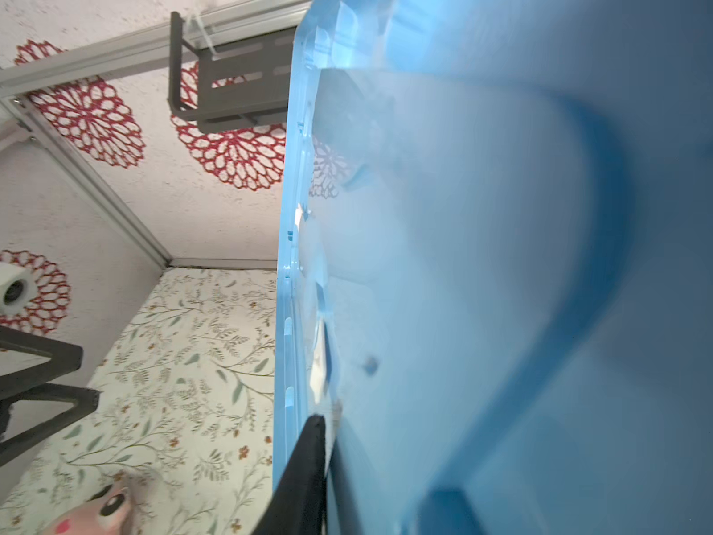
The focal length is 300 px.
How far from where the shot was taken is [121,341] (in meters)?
0.633

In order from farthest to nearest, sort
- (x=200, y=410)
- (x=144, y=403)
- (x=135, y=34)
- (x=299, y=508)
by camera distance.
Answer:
1. (x=144, y=403)
2. (x=200, y=410)
3. (x=135, y=34)
4. (x=299, y=508)

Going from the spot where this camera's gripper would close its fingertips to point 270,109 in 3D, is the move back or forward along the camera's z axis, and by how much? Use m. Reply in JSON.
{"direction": "forward", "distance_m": 0.236}

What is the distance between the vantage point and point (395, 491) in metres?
0.064

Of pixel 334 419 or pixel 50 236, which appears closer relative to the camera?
pixel 334 419

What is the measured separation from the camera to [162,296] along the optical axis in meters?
0.691

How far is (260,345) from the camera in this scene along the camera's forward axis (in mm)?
551

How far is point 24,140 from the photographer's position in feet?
1.735

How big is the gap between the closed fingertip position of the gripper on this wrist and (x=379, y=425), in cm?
2.8

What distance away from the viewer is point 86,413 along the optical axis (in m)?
0.239

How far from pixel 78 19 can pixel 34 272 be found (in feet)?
1.420

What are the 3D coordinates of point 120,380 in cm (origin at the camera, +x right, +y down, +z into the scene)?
(-46.1, 20.6, 57.1)

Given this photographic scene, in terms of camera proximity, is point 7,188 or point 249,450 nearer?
point 249,450

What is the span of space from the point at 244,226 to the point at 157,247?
302 millimetres

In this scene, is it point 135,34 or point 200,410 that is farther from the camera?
point 200,410

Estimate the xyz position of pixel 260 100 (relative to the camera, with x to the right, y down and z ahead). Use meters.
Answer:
(-0.107, -0.174, 0.324)

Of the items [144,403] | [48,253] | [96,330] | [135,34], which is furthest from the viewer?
[96,330]

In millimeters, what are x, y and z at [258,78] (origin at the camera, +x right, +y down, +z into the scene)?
(-114, -206, 340)

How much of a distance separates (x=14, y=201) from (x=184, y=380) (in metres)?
0.432

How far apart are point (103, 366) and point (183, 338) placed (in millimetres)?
176

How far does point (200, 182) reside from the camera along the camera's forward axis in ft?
1.905

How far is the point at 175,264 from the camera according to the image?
0.785 meters

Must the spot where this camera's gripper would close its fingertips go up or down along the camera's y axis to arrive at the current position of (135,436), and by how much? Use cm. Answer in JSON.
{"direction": "down", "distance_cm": 21.6}

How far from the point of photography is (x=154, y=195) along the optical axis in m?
0.635

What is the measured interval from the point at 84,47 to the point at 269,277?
0.448 meters

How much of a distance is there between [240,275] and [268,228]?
12.9cm

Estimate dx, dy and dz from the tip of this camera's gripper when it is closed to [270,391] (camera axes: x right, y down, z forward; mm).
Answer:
(-139, 142, 395)
